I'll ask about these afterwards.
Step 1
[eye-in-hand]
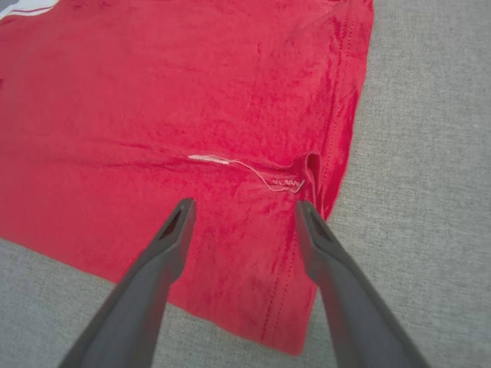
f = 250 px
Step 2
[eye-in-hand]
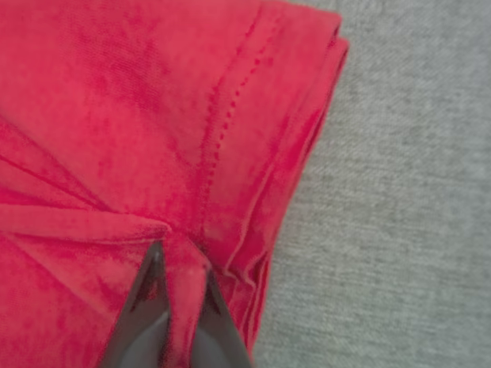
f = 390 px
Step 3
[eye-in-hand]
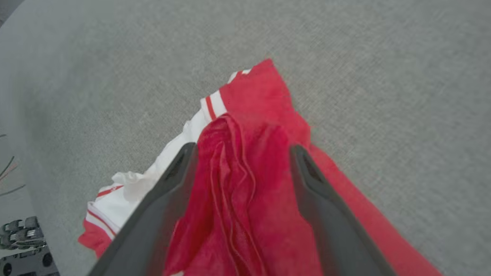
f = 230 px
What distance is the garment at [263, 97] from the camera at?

~156 mm

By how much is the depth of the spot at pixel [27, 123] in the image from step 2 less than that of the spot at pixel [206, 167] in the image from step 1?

64 mm

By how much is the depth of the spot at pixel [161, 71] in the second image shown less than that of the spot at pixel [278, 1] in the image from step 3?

109 mm

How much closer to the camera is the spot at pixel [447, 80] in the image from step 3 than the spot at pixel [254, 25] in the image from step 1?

48 mm

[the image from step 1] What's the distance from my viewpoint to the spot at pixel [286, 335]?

~128 mm

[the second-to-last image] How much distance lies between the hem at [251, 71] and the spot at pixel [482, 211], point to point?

~62 mm

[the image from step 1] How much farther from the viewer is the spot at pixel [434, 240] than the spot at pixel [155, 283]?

~60 mm

